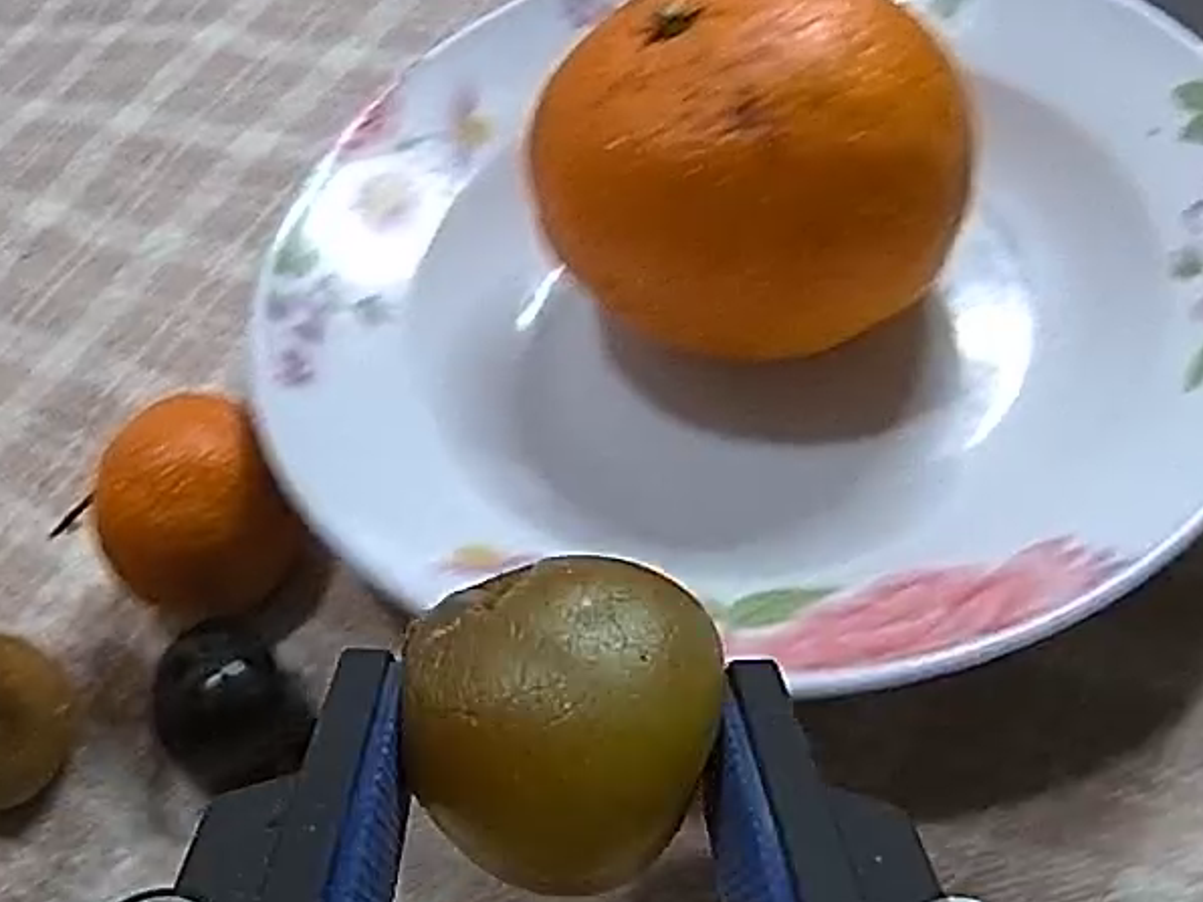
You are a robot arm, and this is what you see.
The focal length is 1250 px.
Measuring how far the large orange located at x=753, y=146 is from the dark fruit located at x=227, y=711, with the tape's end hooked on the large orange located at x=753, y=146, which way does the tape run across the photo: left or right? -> Left.
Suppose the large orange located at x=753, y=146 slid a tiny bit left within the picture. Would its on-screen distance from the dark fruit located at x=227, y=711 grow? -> No.
